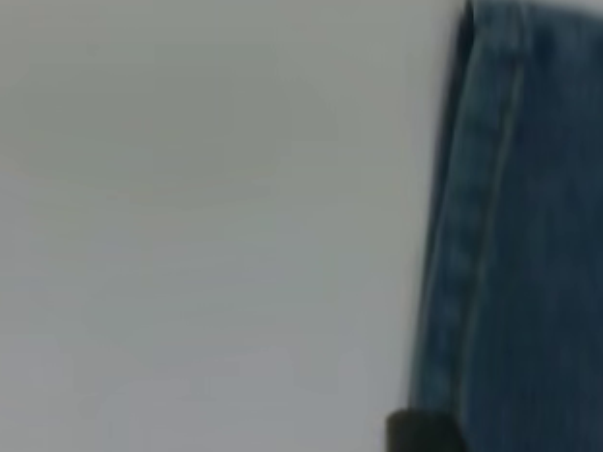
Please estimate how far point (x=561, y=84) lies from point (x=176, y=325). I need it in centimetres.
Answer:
16.7 centimetres.
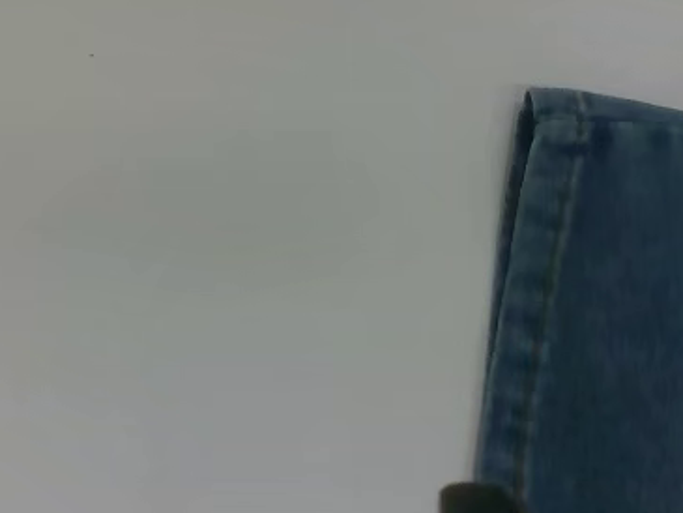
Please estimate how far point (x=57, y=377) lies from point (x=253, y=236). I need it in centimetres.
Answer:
8.5 centimetres.
